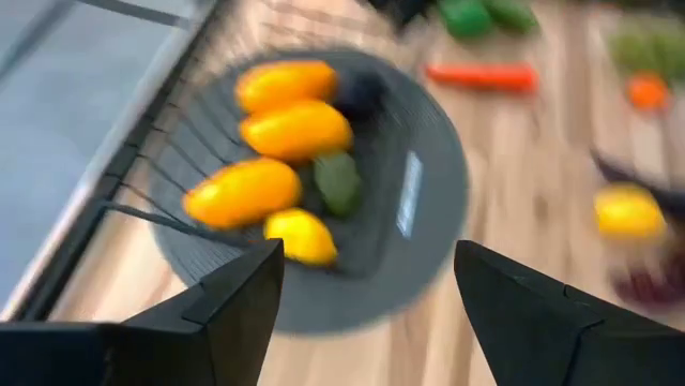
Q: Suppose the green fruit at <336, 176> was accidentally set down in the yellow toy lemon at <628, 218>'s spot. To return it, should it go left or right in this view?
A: Left
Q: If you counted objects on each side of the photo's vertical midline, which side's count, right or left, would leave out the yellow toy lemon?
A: Left
